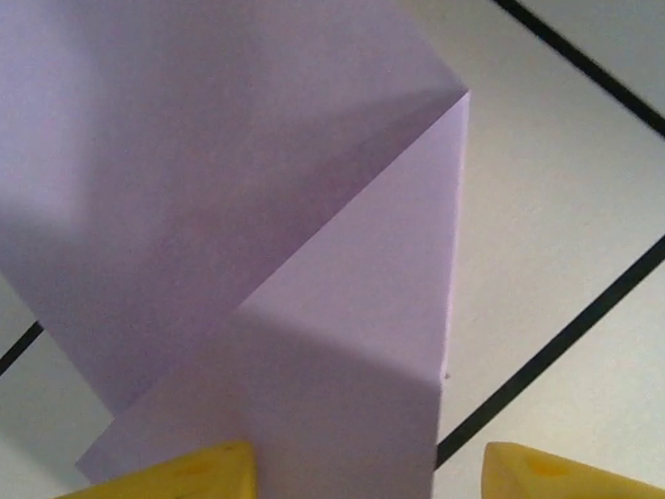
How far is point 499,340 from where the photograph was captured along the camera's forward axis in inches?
4.60

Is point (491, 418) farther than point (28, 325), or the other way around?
point (28, 325)

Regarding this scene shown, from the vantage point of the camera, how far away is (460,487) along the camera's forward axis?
0.114m

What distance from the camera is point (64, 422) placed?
0.146 m

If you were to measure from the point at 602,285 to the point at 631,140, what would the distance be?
1.35 inches

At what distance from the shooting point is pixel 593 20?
123 millimetres

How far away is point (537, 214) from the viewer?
0.391 feet

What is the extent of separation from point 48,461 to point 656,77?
186 mm

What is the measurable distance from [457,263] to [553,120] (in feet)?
0.134

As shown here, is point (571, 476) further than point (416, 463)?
No

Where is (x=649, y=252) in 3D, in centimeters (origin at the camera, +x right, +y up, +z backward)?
(7.1, -0.1, -11.1)

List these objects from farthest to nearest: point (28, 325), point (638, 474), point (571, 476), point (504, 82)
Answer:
1. point (28, 325)
2. point (504, 82)
3. point (638, 474)
4. point (571, 476)

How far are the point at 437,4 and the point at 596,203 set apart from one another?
65 mm

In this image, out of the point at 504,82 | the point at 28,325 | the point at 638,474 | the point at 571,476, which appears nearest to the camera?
the point at 571,476

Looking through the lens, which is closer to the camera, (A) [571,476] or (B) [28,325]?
(A) [571,476]

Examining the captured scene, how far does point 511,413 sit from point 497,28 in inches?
3.69

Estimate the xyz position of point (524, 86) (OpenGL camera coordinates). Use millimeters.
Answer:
(47, 39, -125)

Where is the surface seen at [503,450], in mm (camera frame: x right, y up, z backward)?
(28, -33, -83)

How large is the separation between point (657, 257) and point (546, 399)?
4.0cm

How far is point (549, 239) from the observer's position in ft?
0.385

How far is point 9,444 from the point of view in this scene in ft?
0.490

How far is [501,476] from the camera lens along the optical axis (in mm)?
80

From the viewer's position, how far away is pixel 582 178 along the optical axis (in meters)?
0.118
